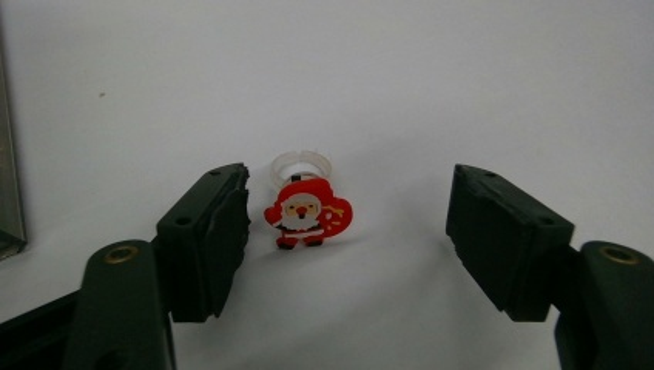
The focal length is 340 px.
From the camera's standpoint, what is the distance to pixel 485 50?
0.506 feet

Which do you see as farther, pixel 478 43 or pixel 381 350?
pixel 478 43

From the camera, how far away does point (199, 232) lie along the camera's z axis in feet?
0.217

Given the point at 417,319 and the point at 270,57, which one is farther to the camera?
the point at 270,57

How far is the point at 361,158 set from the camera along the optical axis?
0.394ft

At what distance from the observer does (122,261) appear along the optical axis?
0.061 meters

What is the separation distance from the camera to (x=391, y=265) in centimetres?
10.2

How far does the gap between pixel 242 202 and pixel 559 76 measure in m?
0.149

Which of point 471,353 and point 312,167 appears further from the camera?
point 312,167

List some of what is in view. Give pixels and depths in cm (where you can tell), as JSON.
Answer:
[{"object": "white tabletop", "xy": [386, 77], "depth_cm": 14.1}, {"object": "small Santa ring", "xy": [307, 210]}]

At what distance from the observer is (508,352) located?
9.2 centimetres

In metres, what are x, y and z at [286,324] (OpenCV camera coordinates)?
(-0.011, 0.038, 0.092)

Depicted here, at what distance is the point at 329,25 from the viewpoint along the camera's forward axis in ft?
0.507

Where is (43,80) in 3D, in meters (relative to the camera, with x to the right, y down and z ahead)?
(-0.109, -0.040, 0.127)

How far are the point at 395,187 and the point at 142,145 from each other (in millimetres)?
89

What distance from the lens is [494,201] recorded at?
74 millimetres

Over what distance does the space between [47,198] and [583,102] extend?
205 millimetres

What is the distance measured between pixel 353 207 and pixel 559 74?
4.64 inches
